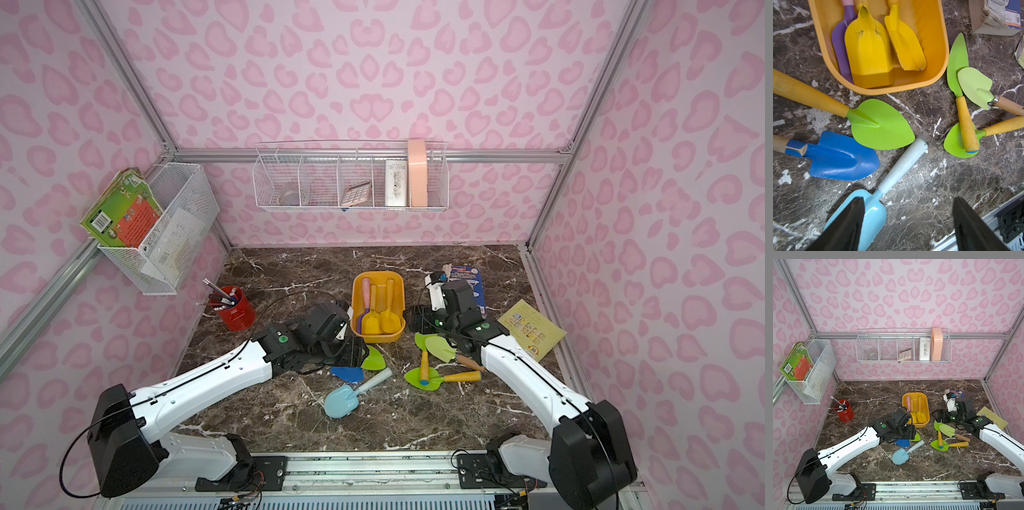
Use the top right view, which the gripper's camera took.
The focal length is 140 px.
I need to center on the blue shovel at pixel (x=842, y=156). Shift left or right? left
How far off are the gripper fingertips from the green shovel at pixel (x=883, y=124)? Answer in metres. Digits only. 0.151
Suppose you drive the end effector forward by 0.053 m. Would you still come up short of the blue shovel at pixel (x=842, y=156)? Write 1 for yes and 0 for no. 1
